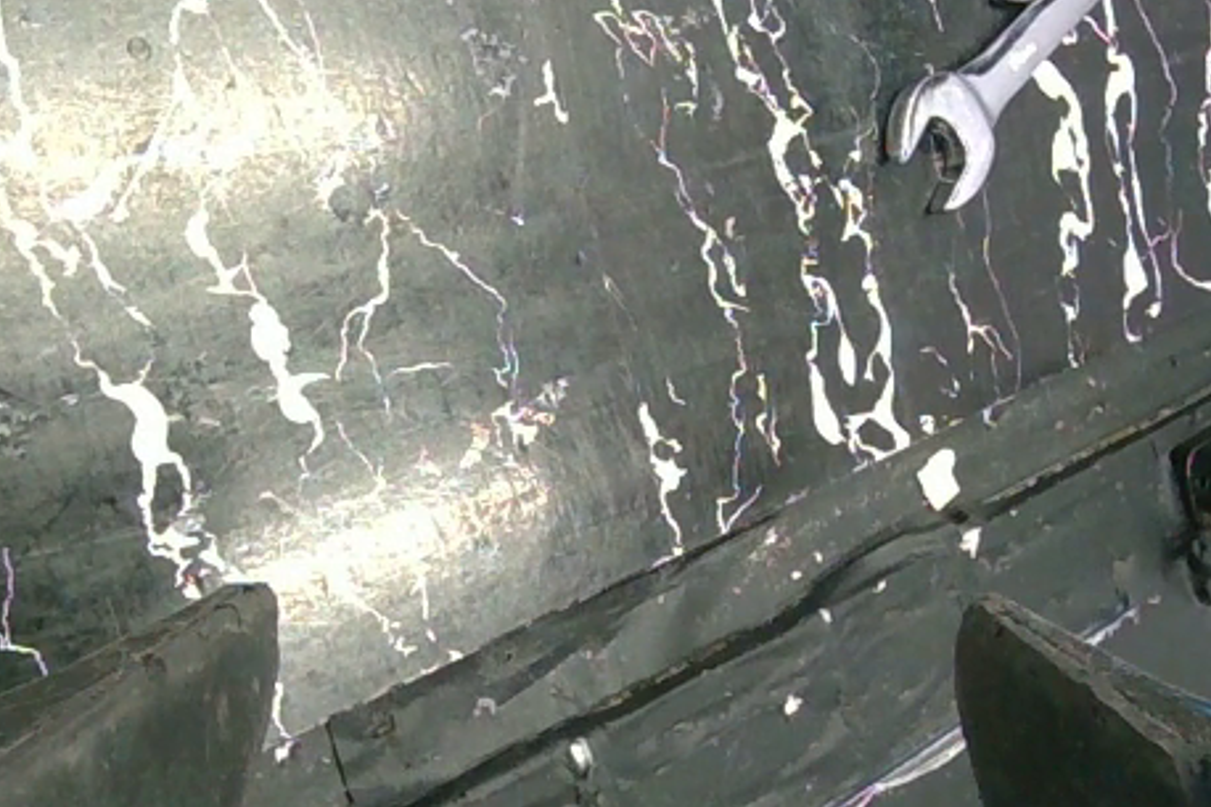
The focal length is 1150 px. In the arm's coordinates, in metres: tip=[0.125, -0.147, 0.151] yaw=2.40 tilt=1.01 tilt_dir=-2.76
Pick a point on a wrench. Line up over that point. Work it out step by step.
Wrench: pixel (950, 104)
Going straight down, the gripper lands at: (270, 551)
Offset right in the image ≈ 0.223 m
Offset up in the image ≈ 0.142 m
Image right, in the arm's axes = (cos(yaw), sin(yaw)) = (cos(2.40), sin(2.40)) = (-0.737, 0.675)
Image up, in the arm's axes = (-sin(yaw), cos(yaw)) = (-0.675, -0.737)
Move = offset right × image right + offset up × image up = 0.223 × (-0.737, 0.675) + 0.142 × (-0.675, -0.737) = (-0.260, 0.046) m
New position = tip + move = (0.125, -0.147) + (-0.260, 0.046) = (-0.135, -0.101) m
Length of the move = √((-0.260)² + 0.046²) = 0.264 m
Lined up before the move (within 0.02 m)? 0.264 ≥ 0.02, so no
